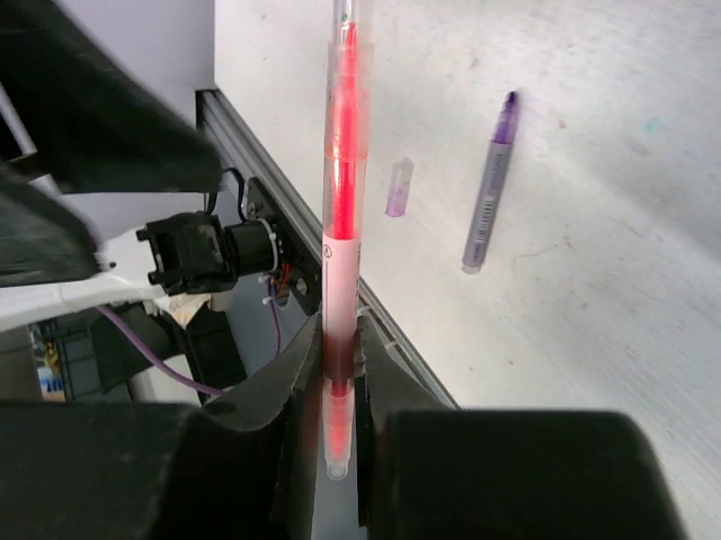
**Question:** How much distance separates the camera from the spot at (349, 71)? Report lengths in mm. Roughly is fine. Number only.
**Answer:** 100

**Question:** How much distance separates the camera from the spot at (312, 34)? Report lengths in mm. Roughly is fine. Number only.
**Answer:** 381

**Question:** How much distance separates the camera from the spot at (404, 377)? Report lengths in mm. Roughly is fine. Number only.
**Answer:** 93

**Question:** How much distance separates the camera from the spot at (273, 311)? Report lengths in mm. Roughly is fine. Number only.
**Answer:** 616

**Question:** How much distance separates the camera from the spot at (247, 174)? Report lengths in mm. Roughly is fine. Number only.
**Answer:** 595

